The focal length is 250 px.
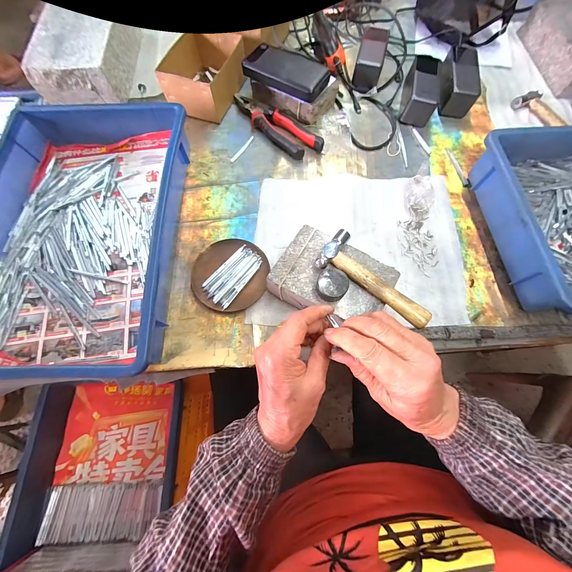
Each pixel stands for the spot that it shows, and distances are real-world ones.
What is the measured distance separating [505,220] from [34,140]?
30.88 inches

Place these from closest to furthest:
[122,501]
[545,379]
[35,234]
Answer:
[35,234]
[122,501]
[545,379]

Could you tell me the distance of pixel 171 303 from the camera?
38.2 centimetres

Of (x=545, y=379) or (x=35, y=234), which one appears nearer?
(x=35, y=234)

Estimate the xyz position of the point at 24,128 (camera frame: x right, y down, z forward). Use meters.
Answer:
(-0.437, -0.263, 0.421)

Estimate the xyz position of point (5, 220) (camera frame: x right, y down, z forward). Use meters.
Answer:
(-0.427, -0.100, 0.384)

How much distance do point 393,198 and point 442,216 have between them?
8.8 centimetres

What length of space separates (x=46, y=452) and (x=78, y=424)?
0.063 metres

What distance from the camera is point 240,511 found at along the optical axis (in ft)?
0.665

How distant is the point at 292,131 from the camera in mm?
482

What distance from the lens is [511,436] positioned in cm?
21.4

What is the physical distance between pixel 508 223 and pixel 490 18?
517 millimetres

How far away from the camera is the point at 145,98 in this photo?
518mm

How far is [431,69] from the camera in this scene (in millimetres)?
541

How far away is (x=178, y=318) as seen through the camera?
37.5 centimetres

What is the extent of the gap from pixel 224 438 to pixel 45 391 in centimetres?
52.3

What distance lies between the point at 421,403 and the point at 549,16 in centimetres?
88.9

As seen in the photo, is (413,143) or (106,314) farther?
(413,143)

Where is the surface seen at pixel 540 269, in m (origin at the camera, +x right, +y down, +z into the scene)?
(0.336, -0.021, 0.333)

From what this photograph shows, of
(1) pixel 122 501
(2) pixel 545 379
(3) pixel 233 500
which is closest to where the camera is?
(3) pixel 233 500

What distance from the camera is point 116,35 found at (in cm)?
47.9

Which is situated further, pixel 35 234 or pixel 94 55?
pixel 94 55

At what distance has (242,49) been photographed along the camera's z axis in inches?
19.12
